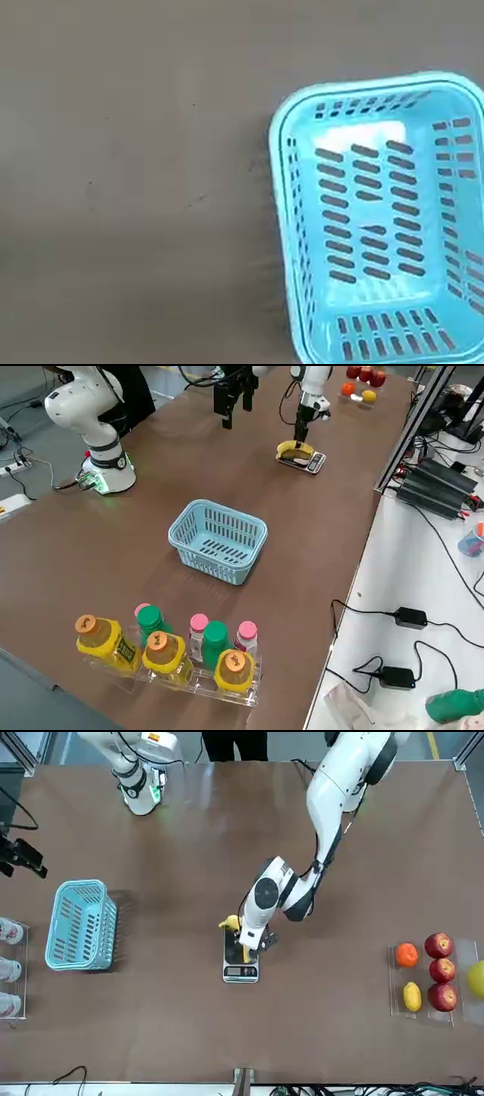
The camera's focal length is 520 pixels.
Q1. Tell me if pixel (182, 166) is nearer to the camera than 2000 mm.
Options: No | Yes
A1. Yes

Q2. How much deeper does pixel (171, 98) sit in the image than pixel (455, 149)?
Options: 123 mm | 61 mm
A2. 123 mm

Q3. Could you estimate how far the blue basket located at (386, 246) is from the camera?
Options: 596 mm | 279 mm
A3. 596 mm

Q4. What's the distance to pixel (111, 283) from the camera position?
Options: 643 mm | 1107 mm | 373 mm | 216 mm
A4. 643 mm

Q5. Looking at this photo, what's the depth of pixel (118, 59)?
Options: 4098 mm | 2194 mm | 629 mm | 1175 mm
A5. 629 mm

Q6. Camera-to-pixel (221, 273) range?
Options: 266 mm | 408 mm | 626 mm
A6. 626 mm

Q7. Straight-line distance, pixel (111, 283) to the blue basket located at (386, 246)?
Options: 334 mm | 179 mm
A7. 334 mm

Q8. depth from camera for pixel (121, 206)
Options: 1249 mm | 892 mm | 637 mm | 455 mm
A8. 637 mm

